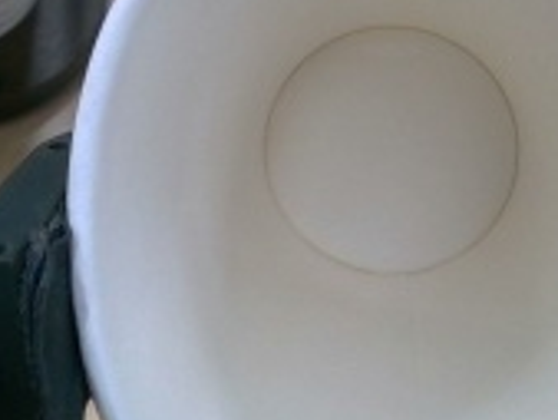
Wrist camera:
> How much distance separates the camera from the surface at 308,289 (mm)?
I'd say 123 millimetres.
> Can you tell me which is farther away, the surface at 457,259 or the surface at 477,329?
The surface at 457,259 sits farther back.
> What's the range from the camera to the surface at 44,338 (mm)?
Approximately 72 millimetres.
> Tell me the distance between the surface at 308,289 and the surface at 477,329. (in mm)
I get 30 millimetres.
